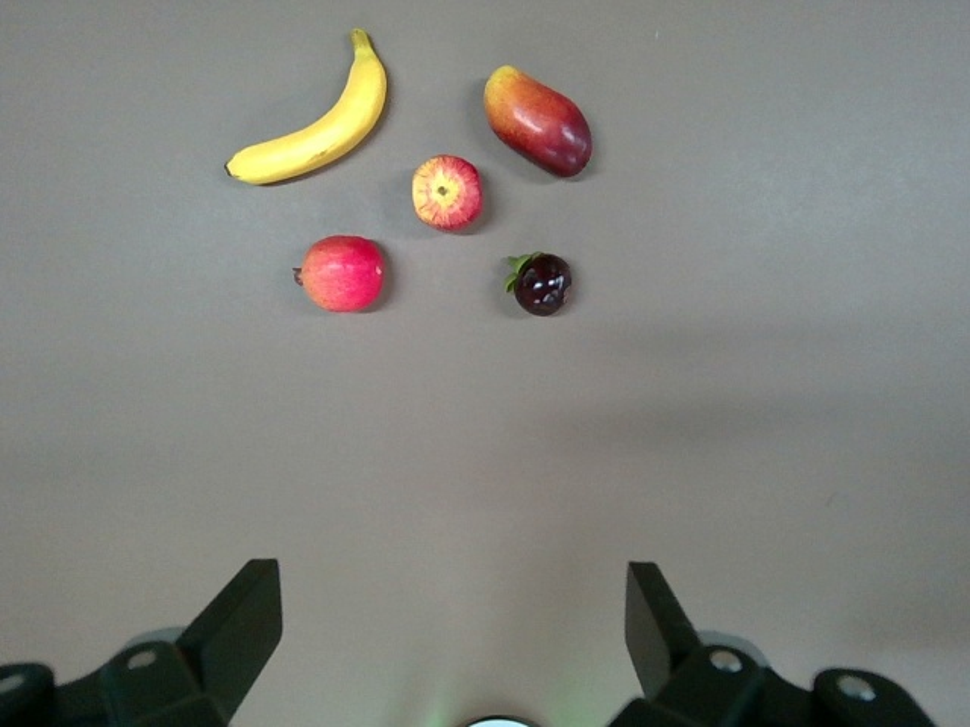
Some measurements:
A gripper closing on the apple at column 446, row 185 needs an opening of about 6.3 cm.
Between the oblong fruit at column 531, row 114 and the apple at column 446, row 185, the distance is 10.1 cm.
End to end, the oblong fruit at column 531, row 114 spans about 11.2 cm.
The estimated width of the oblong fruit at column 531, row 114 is 6.3 cm.
